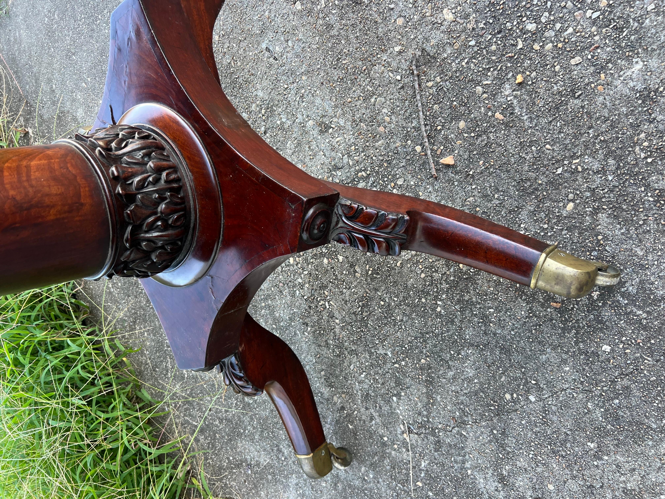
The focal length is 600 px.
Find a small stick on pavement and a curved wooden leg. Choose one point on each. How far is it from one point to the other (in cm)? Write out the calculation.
Small stick on pavement: pixel (421, 116), depth ≈ 80.8 cm
Curved wooden leg: pixel (285, 395), depth ≈ 74.4 cm
Difference in the image plane ≈ 40.4 cm
Depth difference = 80.8 - 74.4 = 6.4 cm
Distance = sqrt(difference in the image plane^2 + depth difference^2) = sqrt(40.4^2 + 6.4^2) = 40.9 cm
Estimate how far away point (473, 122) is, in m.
0.77
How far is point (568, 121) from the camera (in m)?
0.70
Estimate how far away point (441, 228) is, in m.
0.60
